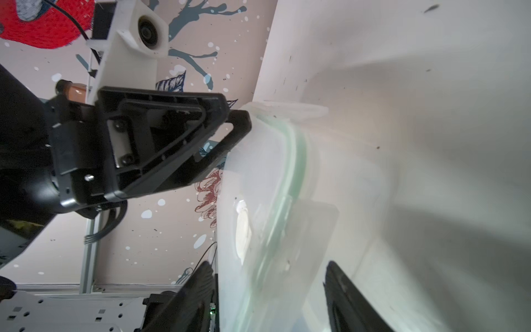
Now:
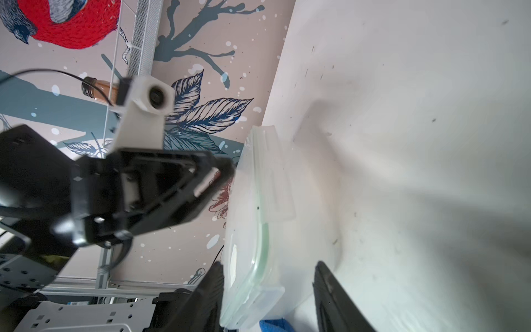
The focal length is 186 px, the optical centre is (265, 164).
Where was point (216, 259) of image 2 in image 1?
[203, 258]
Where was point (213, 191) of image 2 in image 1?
moved
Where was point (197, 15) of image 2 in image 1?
[177, 16]
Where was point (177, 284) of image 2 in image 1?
[164, 285]
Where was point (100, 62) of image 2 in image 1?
[74, 63]
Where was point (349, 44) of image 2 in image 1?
[319, 60]
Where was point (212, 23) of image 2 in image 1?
[193, 24]
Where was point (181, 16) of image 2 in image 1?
[161, 16]
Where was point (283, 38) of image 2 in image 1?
[266, 40]
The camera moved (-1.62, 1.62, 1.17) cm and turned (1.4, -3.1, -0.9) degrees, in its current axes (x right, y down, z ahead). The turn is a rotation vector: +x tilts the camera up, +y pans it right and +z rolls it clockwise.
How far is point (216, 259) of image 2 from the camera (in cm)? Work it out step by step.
Same point in image 1: (203, 258)
Lens distortion: small, but non-square pixels can throw off triangulation
Depth ≈ 74.5 cm
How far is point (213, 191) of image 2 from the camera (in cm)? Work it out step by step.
Same point in image 1: it moved, so can't triangulate
Depth ≈ 17.0 cm
